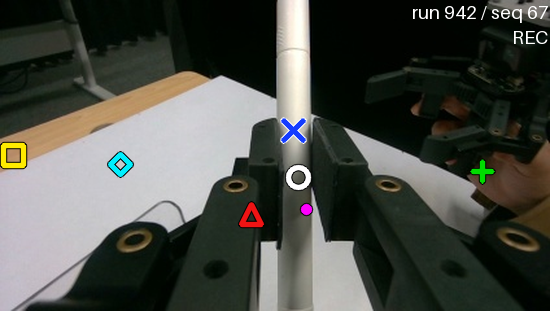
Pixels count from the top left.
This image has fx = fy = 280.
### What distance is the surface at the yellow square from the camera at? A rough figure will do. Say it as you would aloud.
fifteen inches

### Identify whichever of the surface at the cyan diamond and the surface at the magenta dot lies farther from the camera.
the surface at the cyan diamond

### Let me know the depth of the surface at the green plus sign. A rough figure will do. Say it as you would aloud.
eleven inches

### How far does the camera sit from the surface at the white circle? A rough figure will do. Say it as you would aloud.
four inches

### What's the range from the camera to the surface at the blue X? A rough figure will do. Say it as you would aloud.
four inches

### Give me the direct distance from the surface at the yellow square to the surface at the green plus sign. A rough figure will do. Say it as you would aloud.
twenty-two inches

